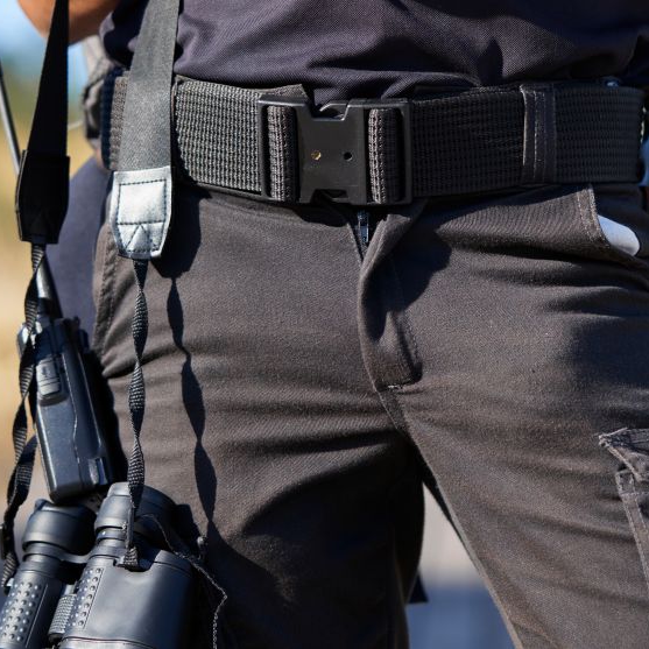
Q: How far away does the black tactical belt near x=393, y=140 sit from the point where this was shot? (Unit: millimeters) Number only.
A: 979
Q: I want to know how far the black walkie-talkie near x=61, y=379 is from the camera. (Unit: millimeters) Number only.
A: 1074
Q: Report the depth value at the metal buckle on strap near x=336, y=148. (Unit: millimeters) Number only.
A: 987
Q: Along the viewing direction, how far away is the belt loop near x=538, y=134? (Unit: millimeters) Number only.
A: 984
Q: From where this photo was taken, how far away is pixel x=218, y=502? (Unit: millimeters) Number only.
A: 1023
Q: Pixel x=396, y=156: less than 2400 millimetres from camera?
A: yes
